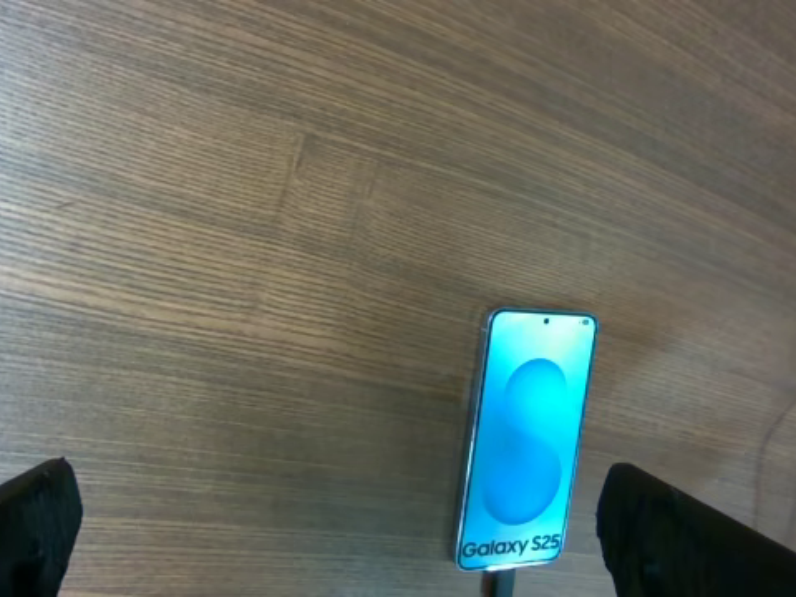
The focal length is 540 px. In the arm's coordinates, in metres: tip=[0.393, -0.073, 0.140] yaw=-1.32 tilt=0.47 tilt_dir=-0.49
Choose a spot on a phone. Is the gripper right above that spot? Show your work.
Phone: pixel (539, 342)
Spot straight below the gripper: (232, 337)
Offset right in the picture ≈ 0.159 m
Offset up in the picture ≈ -0.009 m
Picture right, in the arm's axes = (cos(yaw), sin(yaw)) = (cos(-1.32), sin(-1.32)) = (0.248, -0.969)
Picture up, in the arm's axes = (-sin(yaw), cos(yaw)) = (0.969, 0.248)
Move = offset right * picture right + offset up * picture up = 0.159 * (0.248, -0.969) + (-0.009) * (0.969, 0.248) = (0.031, -0.156) m
Goal = tip + move = (0.393, -0.073) + (0.031, -0.156) = (0.424, -0.229) m
Length of the move = sqrt(0.031^2 + (-0.156)^2) = 0.159 m
Lined up (within 0.02 m)? 0.159 >= 0.02, so no
